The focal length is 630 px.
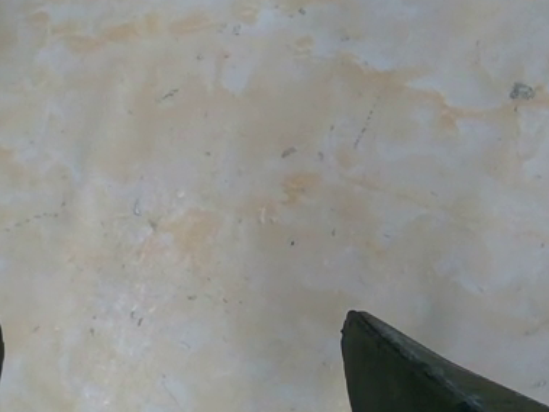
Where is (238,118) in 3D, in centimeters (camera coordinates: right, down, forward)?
(-1.6, -3.6, 26.5)

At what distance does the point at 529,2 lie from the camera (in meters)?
0.240

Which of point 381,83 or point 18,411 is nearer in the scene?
point 381,83

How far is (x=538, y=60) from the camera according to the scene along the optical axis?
0.777 ft

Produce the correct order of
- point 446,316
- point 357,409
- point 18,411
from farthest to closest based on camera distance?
point 18,411 > point 446,316 > point 357,409

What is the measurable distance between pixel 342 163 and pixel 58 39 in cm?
15.3

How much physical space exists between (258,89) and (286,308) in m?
0.091

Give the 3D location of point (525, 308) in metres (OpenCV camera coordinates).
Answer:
(0.085, 0.035, 0.227)

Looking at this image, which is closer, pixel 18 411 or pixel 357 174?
pixel 357 174

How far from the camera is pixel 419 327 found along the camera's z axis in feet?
0.770

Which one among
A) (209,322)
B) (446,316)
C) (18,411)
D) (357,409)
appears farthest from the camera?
(18,411)

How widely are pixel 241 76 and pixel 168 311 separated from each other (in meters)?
0.104

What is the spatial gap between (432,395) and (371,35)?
0.182 meters

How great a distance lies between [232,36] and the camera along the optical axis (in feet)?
0.890

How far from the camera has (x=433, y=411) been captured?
0.100m

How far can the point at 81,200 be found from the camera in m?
0.282

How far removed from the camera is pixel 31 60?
0.301 metres

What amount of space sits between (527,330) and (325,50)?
129 millimetres

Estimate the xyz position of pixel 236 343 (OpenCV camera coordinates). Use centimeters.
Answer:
(-1.6, 5.6, 25.3)

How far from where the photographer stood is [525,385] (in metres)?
0.223

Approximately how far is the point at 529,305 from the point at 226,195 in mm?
120

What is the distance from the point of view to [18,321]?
283mm

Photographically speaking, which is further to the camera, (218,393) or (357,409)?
(218,393)
